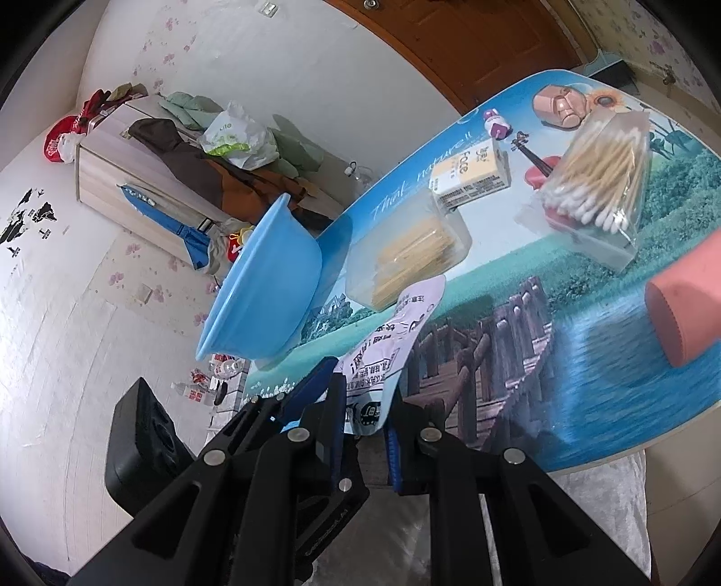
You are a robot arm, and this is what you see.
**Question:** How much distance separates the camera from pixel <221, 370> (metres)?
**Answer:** 0.986m

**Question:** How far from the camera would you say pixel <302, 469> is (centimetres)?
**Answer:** 6.8cm

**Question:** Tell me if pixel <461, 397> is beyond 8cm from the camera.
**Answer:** Yep

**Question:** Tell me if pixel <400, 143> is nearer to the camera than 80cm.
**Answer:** Nope

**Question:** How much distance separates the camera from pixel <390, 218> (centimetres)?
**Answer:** 28.3cm

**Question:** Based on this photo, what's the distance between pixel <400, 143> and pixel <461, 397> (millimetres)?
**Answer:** 1669mm

